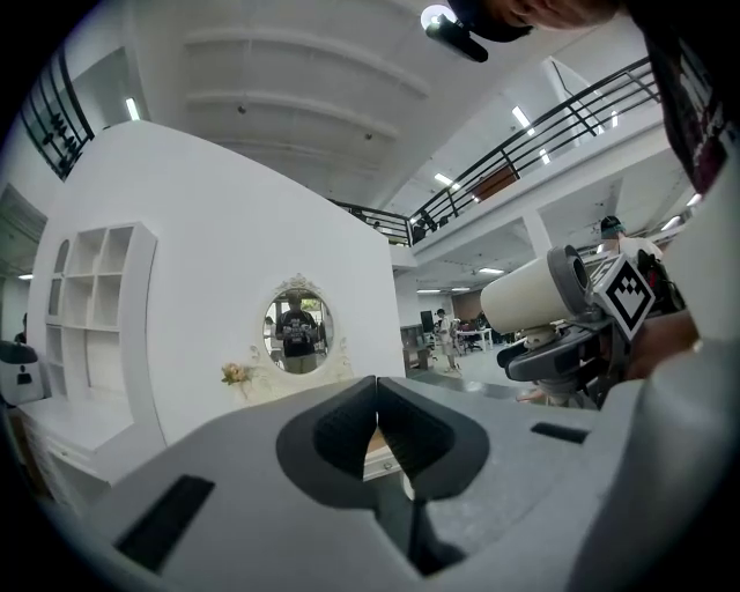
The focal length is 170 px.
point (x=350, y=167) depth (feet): 16
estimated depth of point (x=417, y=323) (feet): 18
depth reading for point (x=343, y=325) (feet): 4
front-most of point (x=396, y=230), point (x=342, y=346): point (x=342, y=346)
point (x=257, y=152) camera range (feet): 12
